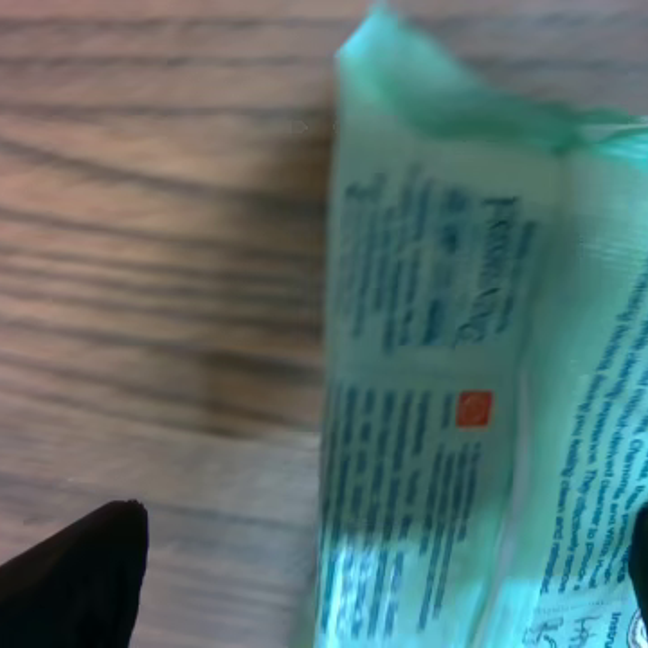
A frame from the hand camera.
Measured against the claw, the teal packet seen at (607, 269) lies right.
